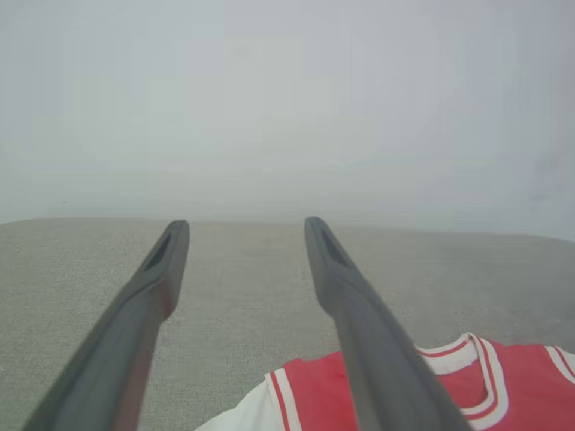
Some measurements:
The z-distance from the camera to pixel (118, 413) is 5 centimeters.
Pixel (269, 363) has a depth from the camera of 26 centimeters.
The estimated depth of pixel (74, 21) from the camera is 44 centimeters.
